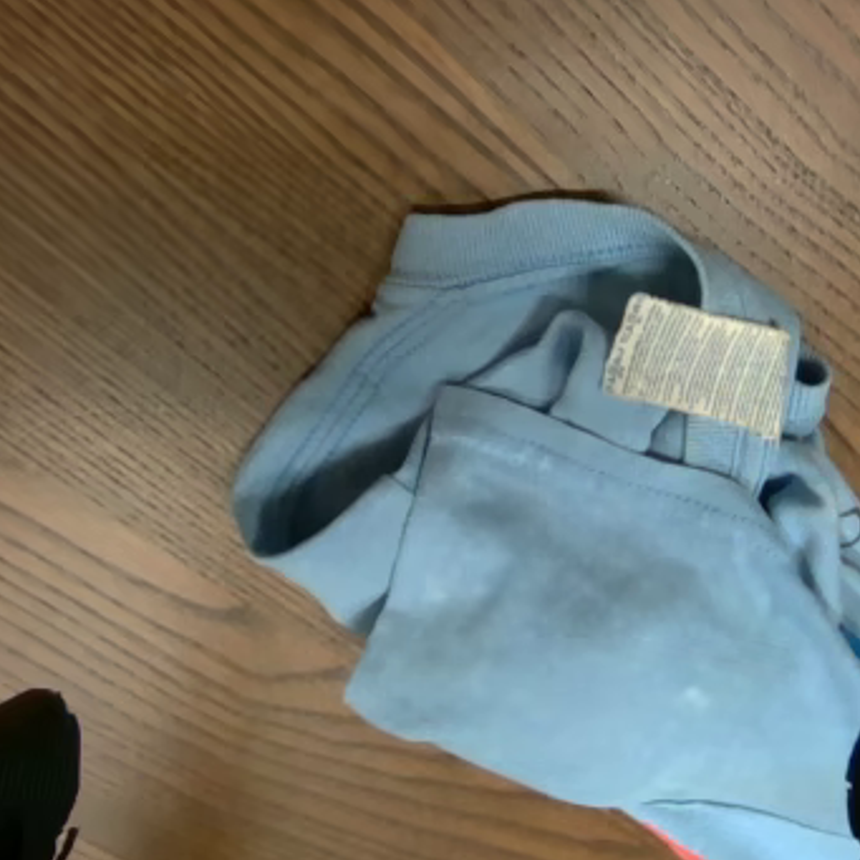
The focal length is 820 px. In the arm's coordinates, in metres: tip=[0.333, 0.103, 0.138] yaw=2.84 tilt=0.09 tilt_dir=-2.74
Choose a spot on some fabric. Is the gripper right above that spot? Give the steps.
Fabric: pixel (609, 571)
Spot straight below the gripper: (431, 376)
Gap right in the picture ~ 0.047 m
Gap up in the picture ~ -0.048 m
Picture right, in the arm's axes = (cos(yaw), sin(yaw)) = (cos(2.84), sin(2.84)) = (-0.955, 0.297)
Picture up, in the arm's axes = (-sin(yaw), cos(yaw)) = (-0.297, -0.955)
Move = gap right * picture right + gap up * picture up = 0.047 * (-0.955, 0.297) + (-0.048) * (-0.297, -0.955) = (-0.031, 0.060) m
Goal = tip + move = (0.333, 0.103) + (-0.031, 0.060) = (0.302, 0.163) m
Distance to move = sqrt((-0.031)**2 + 0.060**2) = 0.068 m
Lined up (within 0.02 m)? 0.068 >= 0.02, so no
